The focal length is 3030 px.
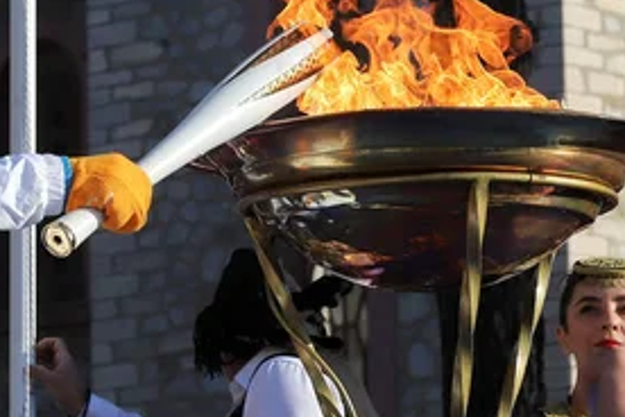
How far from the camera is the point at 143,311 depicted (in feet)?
57.5

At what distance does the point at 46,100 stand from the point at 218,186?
2.13m

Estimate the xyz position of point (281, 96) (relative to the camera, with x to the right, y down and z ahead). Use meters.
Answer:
(-0.06, -0.23, 6.12)

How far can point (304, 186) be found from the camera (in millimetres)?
5943

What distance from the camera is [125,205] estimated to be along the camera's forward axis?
5.44 meters

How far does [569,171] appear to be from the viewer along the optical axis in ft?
19.5

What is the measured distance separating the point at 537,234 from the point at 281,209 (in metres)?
0.52

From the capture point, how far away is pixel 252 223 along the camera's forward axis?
6278mm

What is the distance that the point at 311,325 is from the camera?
7317 millimetres

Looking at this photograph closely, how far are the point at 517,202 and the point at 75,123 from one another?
12.9m

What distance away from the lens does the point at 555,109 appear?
19.4ft

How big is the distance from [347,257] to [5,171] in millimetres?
932

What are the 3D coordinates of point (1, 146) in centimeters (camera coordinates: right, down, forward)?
(-195, -39, 1890)

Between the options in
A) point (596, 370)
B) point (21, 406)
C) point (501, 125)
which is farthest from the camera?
point (21, 406)

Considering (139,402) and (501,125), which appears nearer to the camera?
(501,125)

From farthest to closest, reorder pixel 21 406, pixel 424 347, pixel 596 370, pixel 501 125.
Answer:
1. pixel 424 347
2. pixel 21 406
3. pixel 501 125
4. pixel 596 370

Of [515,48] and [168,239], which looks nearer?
[515,48]

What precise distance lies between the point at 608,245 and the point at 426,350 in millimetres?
1130

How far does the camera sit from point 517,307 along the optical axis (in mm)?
10532

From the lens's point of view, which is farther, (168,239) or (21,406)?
(168,239)

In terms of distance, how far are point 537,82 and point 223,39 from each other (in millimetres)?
2140

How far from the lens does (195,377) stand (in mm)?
17260

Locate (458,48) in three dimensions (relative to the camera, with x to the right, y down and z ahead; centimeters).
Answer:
(32, -36, 676)
